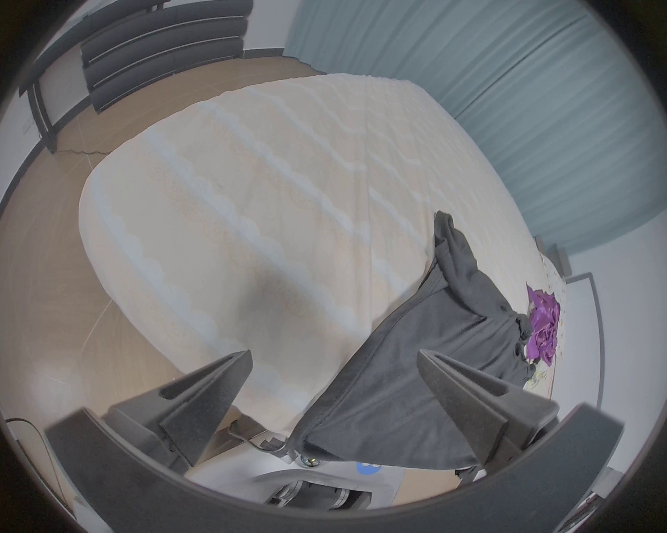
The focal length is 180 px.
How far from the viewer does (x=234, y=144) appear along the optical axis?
0.15m

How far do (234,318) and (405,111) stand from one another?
59.4 centimetres

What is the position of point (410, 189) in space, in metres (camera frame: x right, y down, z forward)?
(0.116, -0.114, 0.245)

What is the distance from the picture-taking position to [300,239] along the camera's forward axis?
0.15 m

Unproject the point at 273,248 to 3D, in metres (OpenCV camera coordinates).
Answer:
(-0.047, -0.014, 0.142)

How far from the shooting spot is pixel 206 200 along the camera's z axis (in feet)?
0.41

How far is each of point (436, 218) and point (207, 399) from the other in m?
0.31

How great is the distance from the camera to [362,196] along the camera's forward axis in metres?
0.20

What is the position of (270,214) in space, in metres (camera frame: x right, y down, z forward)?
(-0.054, -0.044, 0.148)

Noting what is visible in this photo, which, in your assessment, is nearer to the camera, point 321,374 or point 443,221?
point 321,374

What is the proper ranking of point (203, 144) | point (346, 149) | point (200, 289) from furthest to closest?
1. point (346, 149)
2. point (203, 144)
3. point (200, 289)

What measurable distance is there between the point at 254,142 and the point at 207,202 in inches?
3.46

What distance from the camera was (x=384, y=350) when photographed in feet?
0.51

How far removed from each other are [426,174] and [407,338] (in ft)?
0.92

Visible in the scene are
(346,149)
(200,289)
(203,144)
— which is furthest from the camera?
(346,149)

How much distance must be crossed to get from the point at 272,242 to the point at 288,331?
71 millimetres

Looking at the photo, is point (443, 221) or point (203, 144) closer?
point (203, 144)

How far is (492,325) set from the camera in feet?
0.78

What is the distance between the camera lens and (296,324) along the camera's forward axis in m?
0.13

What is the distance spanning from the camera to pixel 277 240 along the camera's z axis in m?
0.14

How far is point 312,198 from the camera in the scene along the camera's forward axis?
6.72 inches

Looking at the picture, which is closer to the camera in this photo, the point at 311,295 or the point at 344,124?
the point at 311,295

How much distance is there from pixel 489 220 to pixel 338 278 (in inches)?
19.94
